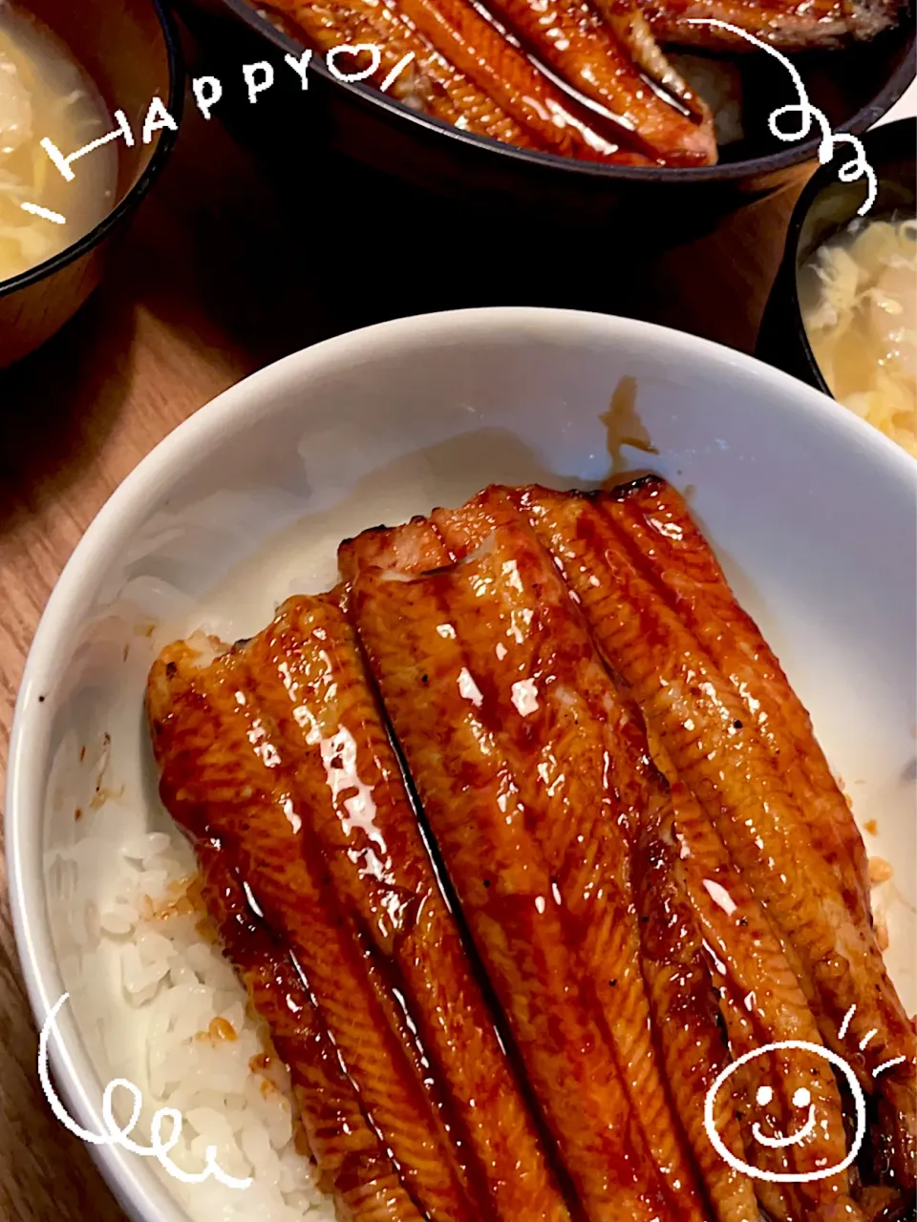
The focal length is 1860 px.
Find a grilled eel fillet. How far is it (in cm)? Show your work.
Location: (741, 666)
Endpoints: (634, 483), (869, 919)
Size in the image = √((869 − 634)² + (919 − 483)²) = 495 px
True size ≈ 7.8 cm
Depth = focal length × true size / size in the image = 1860 × 7.8 / 495 = 29.3 cm
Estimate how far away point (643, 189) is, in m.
0.28
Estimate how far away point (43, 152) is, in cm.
30.5
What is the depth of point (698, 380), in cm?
30.0
